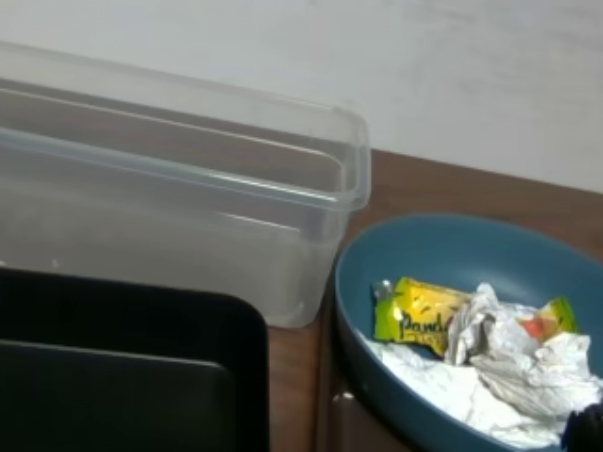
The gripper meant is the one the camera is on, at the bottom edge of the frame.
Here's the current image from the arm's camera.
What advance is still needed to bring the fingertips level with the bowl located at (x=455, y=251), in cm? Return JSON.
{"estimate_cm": 29.8}
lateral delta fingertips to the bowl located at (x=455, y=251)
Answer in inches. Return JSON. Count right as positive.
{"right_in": 4.9}
